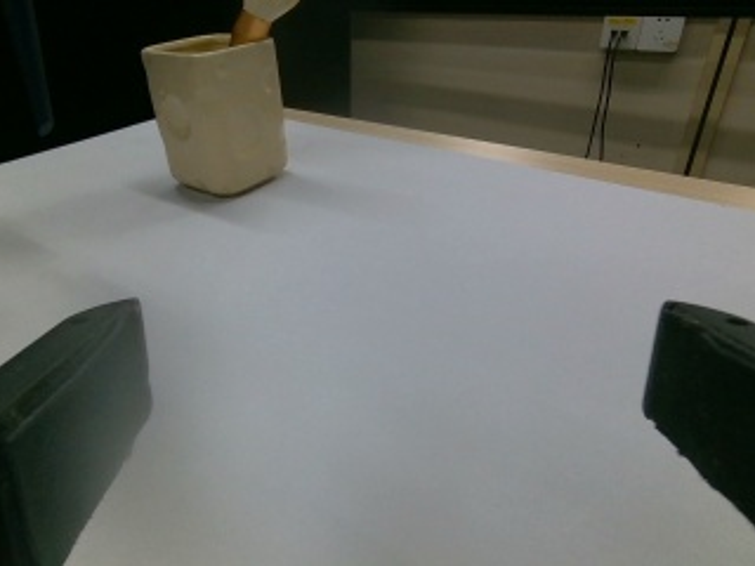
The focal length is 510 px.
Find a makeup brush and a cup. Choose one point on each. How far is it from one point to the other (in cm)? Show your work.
Makeup brush: pixel (251, 34), depth ~ 37.7 cm
Cup: pixel (211, 79), depth ~ 35.7 cm
Difference in the image plane ~ 4.8 cm
Depth difference = 37.7 - 35.7 = 2.0 cm
Distance = sqrt(difference in the image plane**2 + depth difference**2) = sqrt(4.8**2 + 2.0**2) = 5.2 cm
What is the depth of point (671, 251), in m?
0.301
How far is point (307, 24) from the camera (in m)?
1.334
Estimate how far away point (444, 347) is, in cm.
24.1
